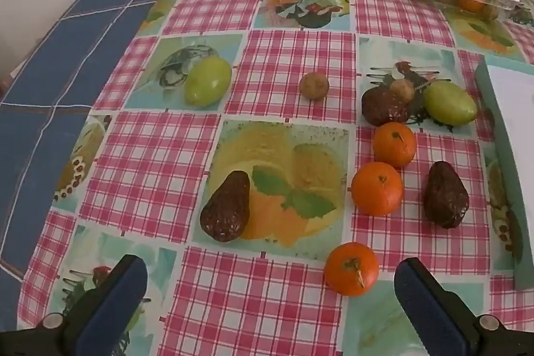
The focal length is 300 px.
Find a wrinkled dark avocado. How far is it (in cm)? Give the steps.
Location: (224, 219)
Edges: (212, 194), (248, 218)
Size in the image = √((248 − 212)² + (218 − 194)²) = 43 px
Actual size ≈ 3.0 cm
Distance from the camera = focal length × actual size / size in the image = 300 × 3.0 / 43 = 20.9 cm
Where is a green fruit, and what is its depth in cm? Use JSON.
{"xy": [450, 105], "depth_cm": 20.7}
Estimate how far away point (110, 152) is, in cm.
26.1
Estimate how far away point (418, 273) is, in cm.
8.5
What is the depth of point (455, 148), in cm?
22.1
